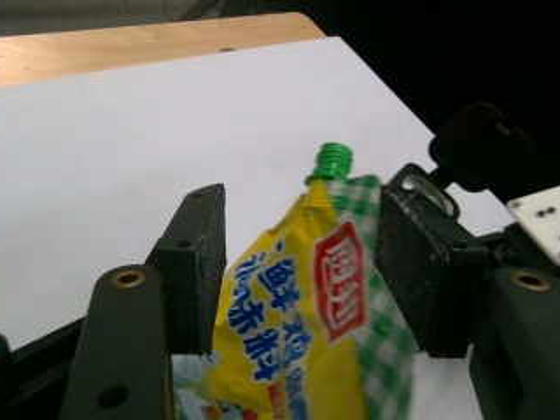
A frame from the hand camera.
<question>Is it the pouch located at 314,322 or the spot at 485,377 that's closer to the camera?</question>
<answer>spot at 485,377</answer>
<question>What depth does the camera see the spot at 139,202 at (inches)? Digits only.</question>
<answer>12.5</answer>
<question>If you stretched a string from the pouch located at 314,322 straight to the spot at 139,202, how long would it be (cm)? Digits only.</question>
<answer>22.0</answer>
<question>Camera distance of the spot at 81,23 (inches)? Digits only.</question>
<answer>47.3</answer>
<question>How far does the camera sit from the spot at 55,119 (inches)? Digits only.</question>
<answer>12.6</answer>
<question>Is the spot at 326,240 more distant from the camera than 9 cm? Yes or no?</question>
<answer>yes</answer>
